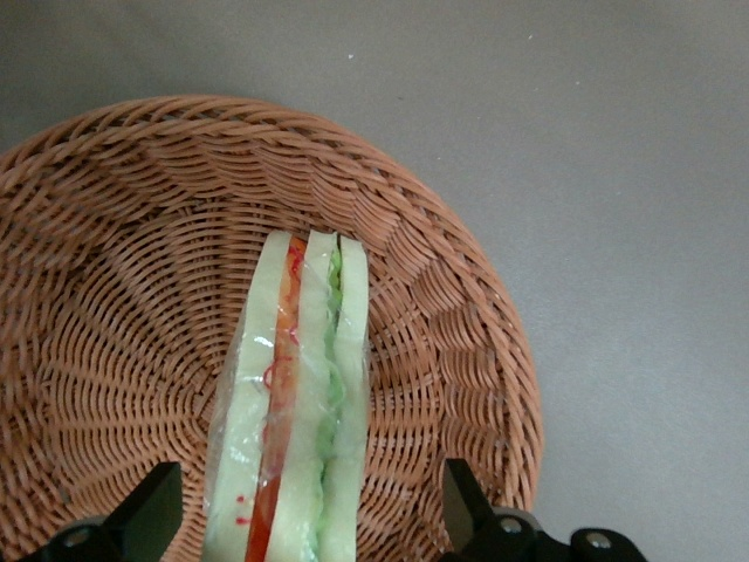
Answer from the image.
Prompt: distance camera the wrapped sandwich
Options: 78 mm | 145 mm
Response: 145 mm

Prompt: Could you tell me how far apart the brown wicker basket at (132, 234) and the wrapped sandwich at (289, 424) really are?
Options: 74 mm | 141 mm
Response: 141 mm

